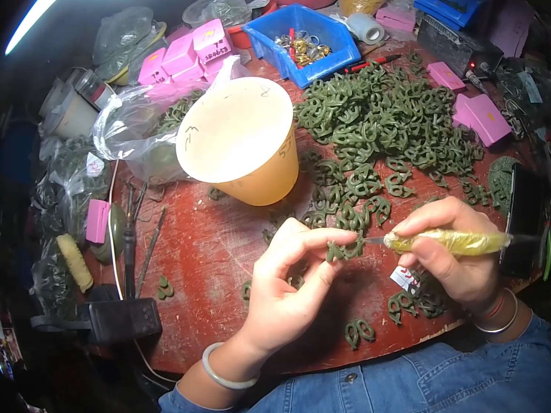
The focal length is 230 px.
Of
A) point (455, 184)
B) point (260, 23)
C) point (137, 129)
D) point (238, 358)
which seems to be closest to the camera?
point (238, 358)

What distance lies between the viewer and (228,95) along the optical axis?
0.231 meters

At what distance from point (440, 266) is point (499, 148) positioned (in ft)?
1.052

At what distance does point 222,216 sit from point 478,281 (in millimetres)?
300

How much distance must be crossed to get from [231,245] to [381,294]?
0.199 m

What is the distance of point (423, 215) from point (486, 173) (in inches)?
9.56

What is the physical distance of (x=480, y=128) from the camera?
0.721ft

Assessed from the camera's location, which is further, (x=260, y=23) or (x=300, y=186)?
(x=260, y=23)

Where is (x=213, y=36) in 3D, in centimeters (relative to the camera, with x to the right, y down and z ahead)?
(-9.7, -23.3, 24.4)

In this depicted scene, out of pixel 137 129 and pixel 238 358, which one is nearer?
pixel 238 358

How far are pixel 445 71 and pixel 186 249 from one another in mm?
523

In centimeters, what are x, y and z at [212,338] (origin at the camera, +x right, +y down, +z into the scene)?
(-9.5, 17.9, 27.0)

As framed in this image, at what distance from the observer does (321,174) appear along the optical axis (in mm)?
281

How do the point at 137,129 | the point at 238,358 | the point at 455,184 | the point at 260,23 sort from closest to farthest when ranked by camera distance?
the point at 238,358 < the point at 455,184 < the point at 137,129 < the point at 260,23

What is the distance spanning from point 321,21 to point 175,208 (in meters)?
0.387

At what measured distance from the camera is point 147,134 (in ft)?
1.159

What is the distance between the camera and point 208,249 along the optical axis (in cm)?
30.1

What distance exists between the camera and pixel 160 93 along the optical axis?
0.952ft

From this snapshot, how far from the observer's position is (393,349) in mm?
214

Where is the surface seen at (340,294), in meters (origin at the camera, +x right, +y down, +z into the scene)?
(0.076, 0.105, 0.250)

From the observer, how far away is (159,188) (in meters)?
0.347

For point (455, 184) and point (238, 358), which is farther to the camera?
point (455, 184)

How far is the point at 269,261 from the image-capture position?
0.182m
